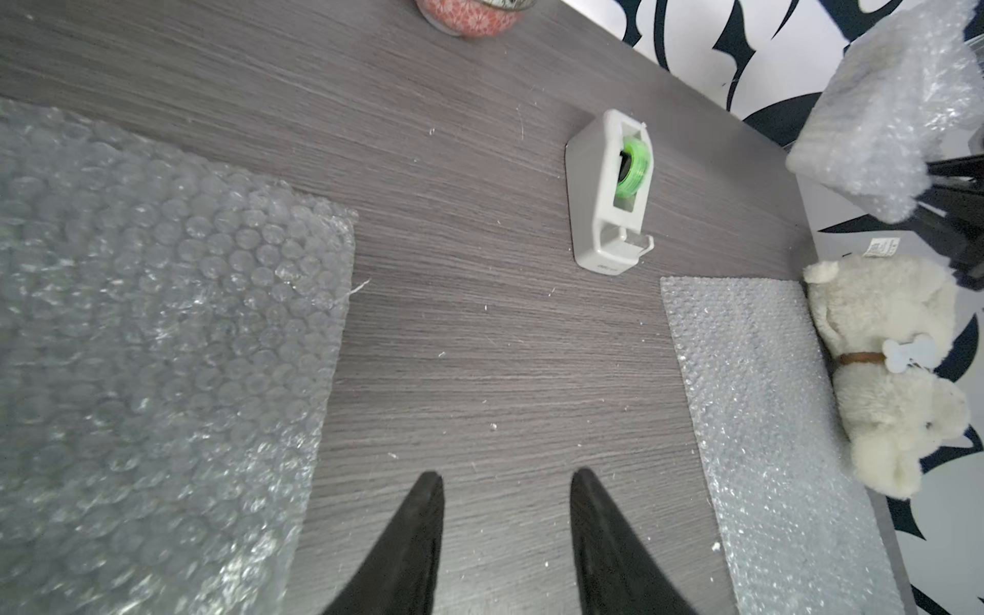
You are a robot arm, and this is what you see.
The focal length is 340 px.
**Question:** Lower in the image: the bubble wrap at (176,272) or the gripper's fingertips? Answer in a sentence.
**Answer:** The gripper's fingertips are lower in the image.

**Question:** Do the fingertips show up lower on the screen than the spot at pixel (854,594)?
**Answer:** No.

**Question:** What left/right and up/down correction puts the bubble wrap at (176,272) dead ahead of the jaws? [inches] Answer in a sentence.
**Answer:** To aim the arm at the bubble wrap at (176,272), jog it 5.6 in left and 1.2 in up.

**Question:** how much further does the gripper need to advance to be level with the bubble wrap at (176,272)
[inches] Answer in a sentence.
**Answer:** In the pointing direction, the distance still to close between the jaws and the bubble wrap at (176,272) is 3.0 in.

